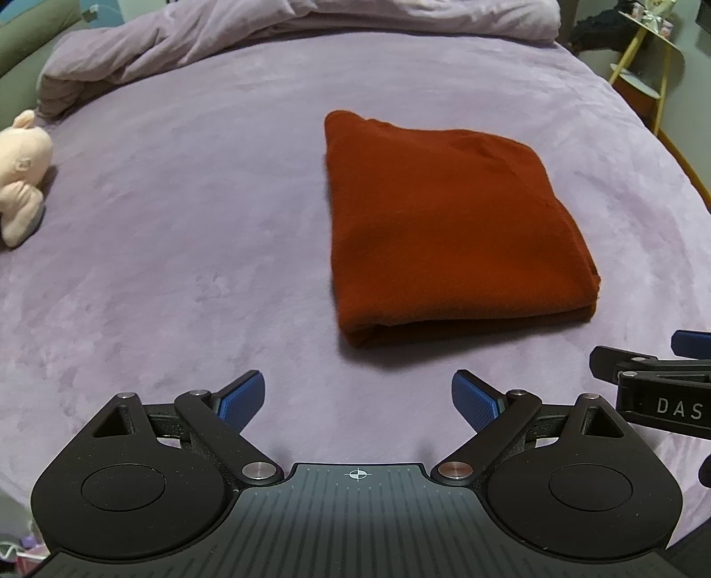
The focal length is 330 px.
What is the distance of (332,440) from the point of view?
0.214m

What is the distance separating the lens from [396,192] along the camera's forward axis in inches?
9.80

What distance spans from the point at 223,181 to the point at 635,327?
1.565 ft

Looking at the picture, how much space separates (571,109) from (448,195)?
0.435 metres

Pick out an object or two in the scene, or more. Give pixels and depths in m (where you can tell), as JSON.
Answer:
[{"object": "purple bed", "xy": [177, 248], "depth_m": 0.313}, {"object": "crumpled purple duvet", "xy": [266, 31], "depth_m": 0.625}, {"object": "rust-red knit garment", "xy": [449, 231], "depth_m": 0.233}, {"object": "pale plush toy", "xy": [22, 174]}]

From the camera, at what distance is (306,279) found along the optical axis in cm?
28.3

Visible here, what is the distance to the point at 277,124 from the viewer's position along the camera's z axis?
0.416 meters

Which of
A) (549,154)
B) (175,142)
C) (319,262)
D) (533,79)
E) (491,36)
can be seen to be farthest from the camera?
(491,36)

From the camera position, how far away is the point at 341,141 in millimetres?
294

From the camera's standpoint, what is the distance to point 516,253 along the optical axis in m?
0.230

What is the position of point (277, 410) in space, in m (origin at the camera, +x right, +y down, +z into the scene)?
(-0.057, 0.084, 0.226)

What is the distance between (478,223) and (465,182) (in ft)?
0.162

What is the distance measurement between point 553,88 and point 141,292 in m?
0.744

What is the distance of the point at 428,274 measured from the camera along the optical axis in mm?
219

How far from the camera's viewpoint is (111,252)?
0.319 m

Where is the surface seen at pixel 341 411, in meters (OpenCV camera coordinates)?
(-0.010, 0.083, 0.224)

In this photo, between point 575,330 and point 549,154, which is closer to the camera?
point 575,330

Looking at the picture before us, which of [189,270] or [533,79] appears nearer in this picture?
[189,270]
